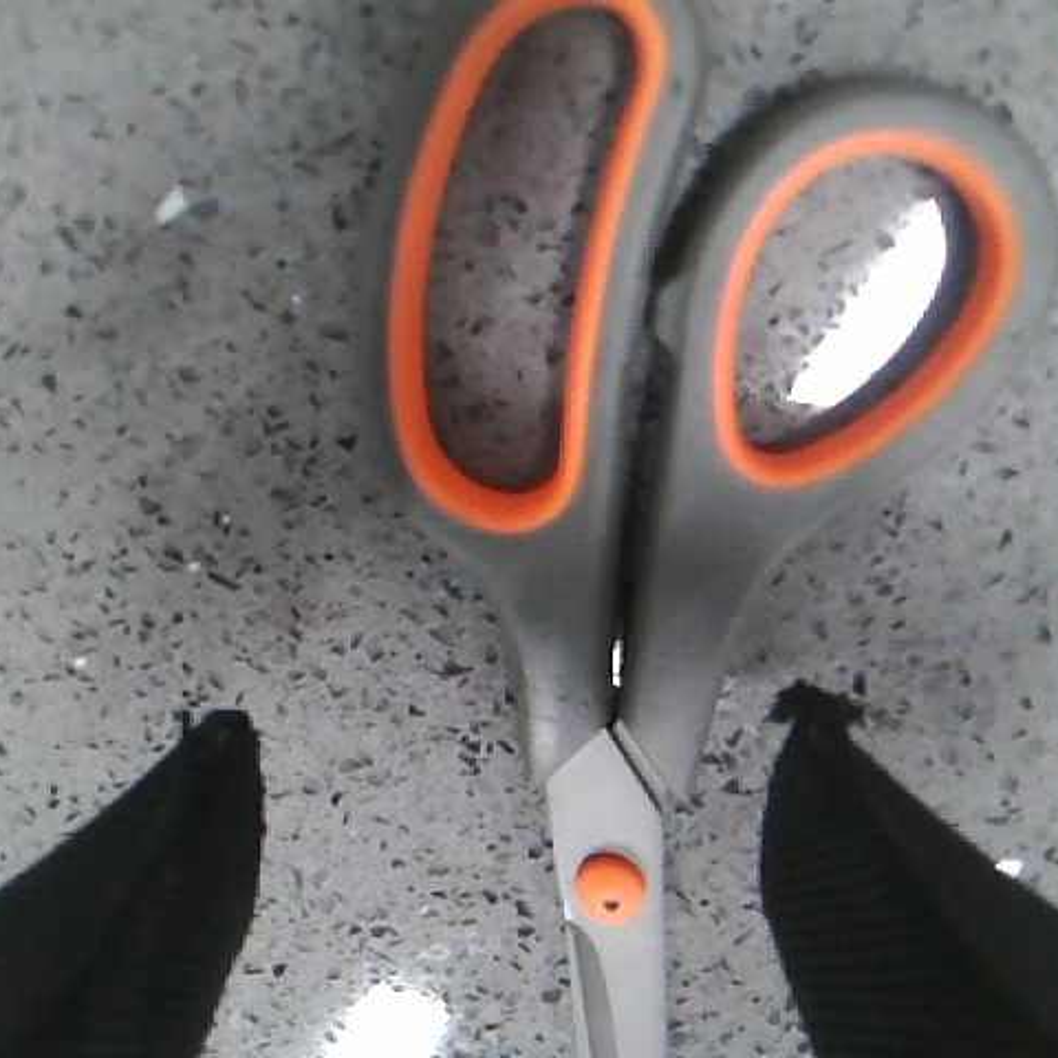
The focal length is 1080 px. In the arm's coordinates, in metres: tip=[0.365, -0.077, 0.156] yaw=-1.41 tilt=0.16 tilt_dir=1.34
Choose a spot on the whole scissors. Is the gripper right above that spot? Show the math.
Whole scissors: at (730, 501)
Where the gripper would land: (541, 681)
Gap right in the picture ≈ 0.022 m
Gap up in the picture ≈ 0.027 m
Picture right, in the arm's axes = (cos(yaw), sin(yaw)) = (cos(-1.41), sin(-1.41)) = (0.160, -0.987)
Picture up, in the arm's axes = (-sin(yaw), cos(yaw)) = (0.987, 0.160)
Move = gap right × picture right + gap up × picture up = 0.022 × (0.160, -0.987) + 0.027 × (0.987, 0.160) = (0.030, -0.017) m
Target = tip + move = (0.365, -0.077) + (0.030, -0.017) = (0.395, -0.094) m
Length of the move = √(0.030² + (-0.017)²) = 0.034 m
Lined up (within 0.02 m)? 0.034 ≥ 0.02, so no
